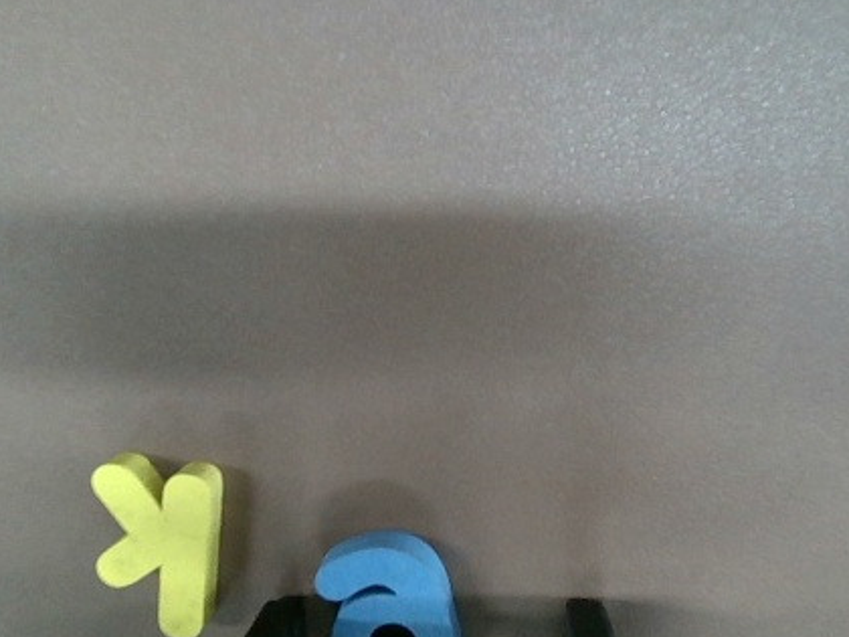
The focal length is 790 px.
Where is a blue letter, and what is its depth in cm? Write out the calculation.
Location: (391, 621)
Opposite edges: (331, 633), (454, 606)
Apparent size = √((454 - 331)² + (633 - 606)²) = 126 px
Actual size ≈ 2.4 cm
Distance from the camera = focal length · actual size / apparent size = 790 · 2.4 / 126 = 15.0 cm
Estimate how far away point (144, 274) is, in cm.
14.1
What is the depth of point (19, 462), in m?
0.148
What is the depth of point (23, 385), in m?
0.146
